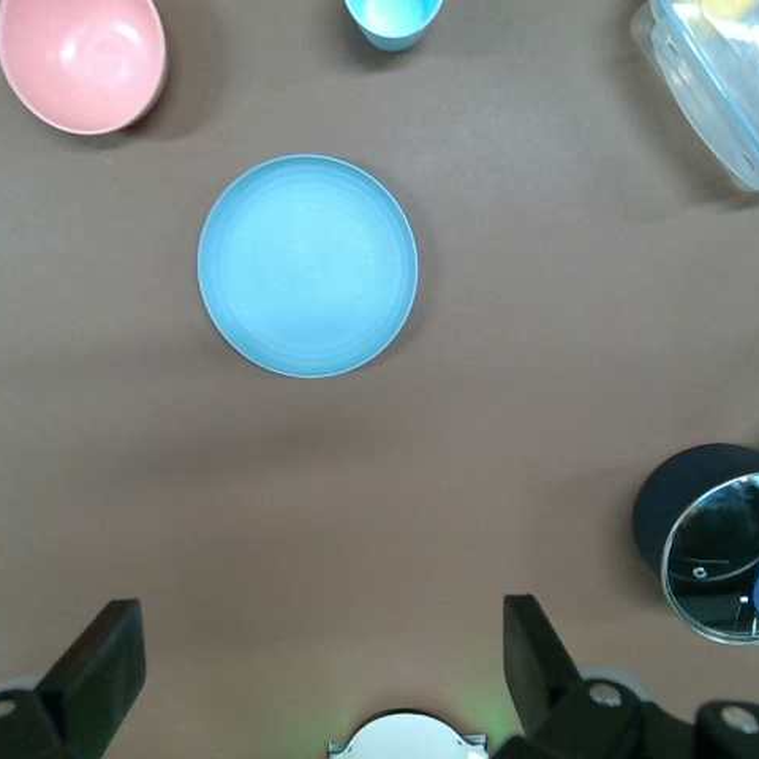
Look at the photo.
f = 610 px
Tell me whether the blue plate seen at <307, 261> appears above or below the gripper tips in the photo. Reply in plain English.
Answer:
The blue plate seen at <307, 261> appears above the gripper tips in the photo.
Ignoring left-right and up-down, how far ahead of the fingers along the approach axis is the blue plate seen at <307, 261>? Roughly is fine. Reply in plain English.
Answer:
Around 425 millimetres forward.
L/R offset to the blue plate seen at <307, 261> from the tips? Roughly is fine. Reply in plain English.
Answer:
40 millimetres left, more or less.
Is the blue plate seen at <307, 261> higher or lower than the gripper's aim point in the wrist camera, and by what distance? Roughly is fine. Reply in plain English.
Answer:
Shift 124 millimetres up to line up.
